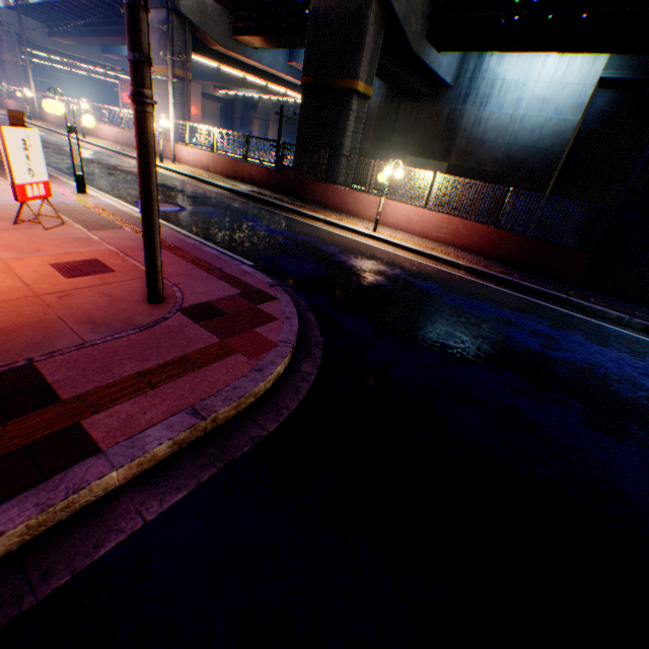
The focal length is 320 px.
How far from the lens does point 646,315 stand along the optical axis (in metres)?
8.45

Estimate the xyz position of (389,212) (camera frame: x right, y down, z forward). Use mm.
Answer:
(2594, -4443, 12867)

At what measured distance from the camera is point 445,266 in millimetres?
10141

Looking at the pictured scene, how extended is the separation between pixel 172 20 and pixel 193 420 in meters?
26.3

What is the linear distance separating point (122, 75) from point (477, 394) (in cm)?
6100

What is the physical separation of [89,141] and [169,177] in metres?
12.0

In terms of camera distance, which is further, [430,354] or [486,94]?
[486,94]

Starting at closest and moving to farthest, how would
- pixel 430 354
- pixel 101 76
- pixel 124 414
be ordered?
1. pixel 124 414
2. pixel 430 354
3. pixel 101 76

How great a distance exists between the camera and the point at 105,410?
277 centimetres

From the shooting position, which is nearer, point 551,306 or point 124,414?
point 124,414

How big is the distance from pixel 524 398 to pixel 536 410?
233 millimetres

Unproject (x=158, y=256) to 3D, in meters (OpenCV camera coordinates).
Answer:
(-2.15, -0.89, 4.21)

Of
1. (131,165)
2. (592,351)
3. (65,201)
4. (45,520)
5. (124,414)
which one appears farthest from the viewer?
(131,165)

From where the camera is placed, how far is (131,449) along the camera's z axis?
8.16ft

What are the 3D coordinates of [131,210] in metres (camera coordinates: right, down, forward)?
(-5.09, -3.01, 8.55)

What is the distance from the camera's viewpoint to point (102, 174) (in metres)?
13.4

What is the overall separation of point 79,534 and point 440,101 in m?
25.5

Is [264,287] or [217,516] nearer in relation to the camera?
[217,516]

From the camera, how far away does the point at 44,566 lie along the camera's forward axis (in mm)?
1937

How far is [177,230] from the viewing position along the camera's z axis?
8.44 metres

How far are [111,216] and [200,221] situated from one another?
2414 mm

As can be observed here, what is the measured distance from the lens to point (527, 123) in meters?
18.2

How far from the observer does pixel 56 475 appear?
7.29 ft
